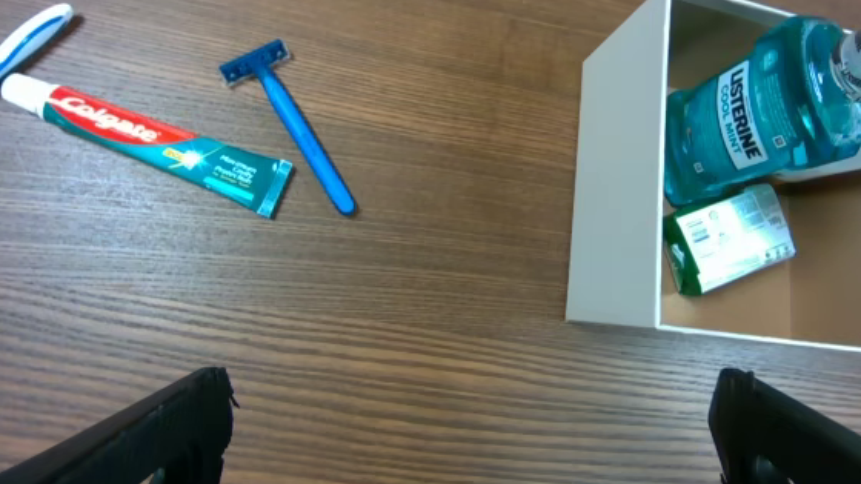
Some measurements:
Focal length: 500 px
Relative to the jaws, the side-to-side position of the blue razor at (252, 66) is 131mm to the left.
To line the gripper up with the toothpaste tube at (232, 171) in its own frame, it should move 136mm to the left and 28mm down.
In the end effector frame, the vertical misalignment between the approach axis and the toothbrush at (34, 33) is 43mm up.
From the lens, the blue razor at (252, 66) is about 294mm away.
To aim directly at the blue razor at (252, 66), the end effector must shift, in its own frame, up.
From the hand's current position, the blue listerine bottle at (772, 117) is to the right.
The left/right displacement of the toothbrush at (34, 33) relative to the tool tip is 240mm to the left.
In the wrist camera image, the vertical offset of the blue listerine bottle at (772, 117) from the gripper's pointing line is 7mm up.
